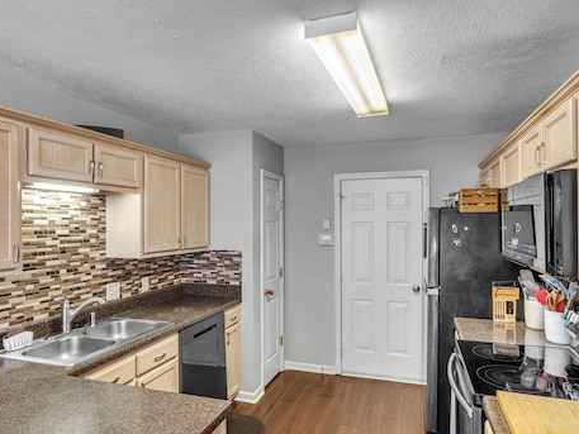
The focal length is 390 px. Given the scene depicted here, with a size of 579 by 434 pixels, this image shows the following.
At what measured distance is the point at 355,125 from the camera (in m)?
3.29

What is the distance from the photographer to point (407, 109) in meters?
2.82

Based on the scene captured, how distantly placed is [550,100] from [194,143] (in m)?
2.74

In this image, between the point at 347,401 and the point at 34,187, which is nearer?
the point at 34,187

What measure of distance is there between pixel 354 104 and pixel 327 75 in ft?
1.02

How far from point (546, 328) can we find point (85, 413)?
7.60 ft

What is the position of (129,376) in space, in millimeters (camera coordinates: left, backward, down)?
(882, -2134, 884)

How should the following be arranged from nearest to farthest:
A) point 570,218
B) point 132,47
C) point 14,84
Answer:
point 570,218 < point 132,47 < point 14,84

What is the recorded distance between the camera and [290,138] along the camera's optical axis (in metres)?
3.75

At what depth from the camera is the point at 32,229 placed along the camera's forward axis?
227cm

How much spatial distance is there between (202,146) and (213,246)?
3.00ft

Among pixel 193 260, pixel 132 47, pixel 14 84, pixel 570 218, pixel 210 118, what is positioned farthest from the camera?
pixel 193 260

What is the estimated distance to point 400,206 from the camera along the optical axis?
12.5ft

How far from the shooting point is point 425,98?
257cm

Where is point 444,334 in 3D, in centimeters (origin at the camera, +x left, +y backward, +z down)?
(-109, -269, 83)

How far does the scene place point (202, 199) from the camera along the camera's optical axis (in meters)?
3.41

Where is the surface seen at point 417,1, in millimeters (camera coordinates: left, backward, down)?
(-469, -1440, -788)

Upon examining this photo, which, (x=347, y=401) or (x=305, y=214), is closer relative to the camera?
(x=347, y=401)

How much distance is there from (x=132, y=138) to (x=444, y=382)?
116 inches

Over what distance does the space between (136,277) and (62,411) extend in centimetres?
180

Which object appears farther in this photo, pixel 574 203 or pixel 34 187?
pixel 34 187

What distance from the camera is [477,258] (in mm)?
2643

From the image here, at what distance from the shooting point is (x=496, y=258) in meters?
2.61
